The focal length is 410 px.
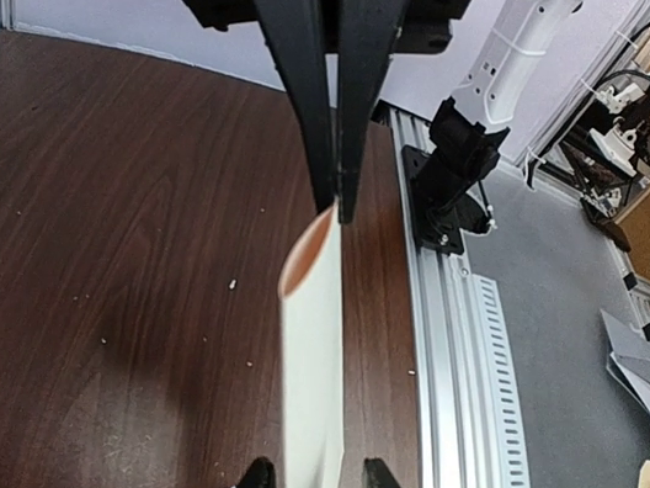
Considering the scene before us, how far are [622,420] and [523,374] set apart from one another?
0.199 meters

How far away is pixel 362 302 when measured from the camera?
403mm

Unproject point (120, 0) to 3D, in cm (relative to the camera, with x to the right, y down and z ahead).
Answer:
(-32.5, -39.5, 53.4)

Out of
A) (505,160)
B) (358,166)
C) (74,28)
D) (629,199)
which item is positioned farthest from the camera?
(629,199)

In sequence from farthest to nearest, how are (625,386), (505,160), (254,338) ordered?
(505,160) > (625,386) > (254,338)

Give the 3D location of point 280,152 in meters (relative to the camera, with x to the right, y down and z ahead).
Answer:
(-0.056, -0.114, 0.506)

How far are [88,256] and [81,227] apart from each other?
0.035 m

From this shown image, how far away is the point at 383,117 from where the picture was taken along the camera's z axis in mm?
702

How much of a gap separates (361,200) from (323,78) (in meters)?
0.395

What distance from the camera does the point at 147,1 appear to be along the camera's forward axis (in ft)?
1.772

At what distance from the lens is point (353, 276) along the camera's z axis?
16.53 inches

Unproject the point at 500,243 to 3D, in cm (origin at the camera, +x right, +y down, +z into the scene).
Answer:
(24.8, -0.2, 55.2)

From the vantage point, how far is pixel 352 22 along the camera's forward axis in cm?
10.2

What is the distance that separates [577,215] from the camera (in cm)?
73.5

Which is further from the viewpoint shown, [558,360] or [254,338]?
[558,360]

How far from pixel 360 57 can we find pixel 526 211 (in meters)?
0.634

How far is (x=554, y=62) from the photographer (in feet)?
1.911

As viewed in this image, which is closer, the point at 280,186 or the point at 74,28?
the point at 280,186

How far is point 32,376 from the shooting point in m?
0.244

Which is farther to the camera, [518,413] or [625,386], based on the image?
[625,386]

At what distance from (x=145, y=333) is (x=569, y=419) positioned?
18.00 inches

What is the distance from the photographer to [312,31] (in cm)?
10.3

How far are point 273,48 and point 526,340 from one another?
0.460 metres
